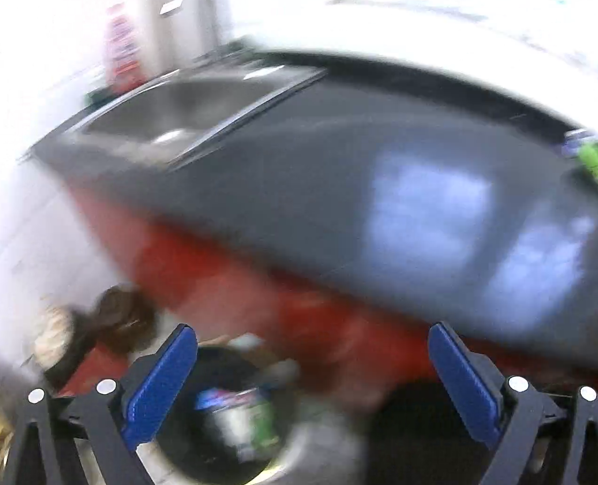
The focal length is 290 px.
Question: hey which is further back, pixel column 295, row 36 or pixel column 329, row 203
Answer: Pixel column 295, row 36.

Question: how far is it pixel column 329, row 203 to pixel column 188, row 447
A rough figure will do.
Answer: 52 centimeters.

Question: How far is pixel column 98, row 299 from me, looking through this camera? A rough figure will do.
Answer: 84 centimeters.

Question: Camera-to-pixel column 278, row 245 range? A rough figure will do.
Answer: 22 centimeters.

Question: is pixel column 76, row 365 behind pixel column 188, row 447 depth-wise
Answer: Yes.

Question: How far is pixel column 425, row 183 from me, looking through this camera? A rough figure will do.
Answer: 26 centimeters.

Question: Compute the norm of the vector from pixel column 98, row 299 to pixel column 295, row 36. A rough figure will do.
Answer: 103 centimeters.

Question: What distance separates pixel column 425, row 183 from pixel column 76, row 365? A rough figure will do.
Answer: 94 centimeters.

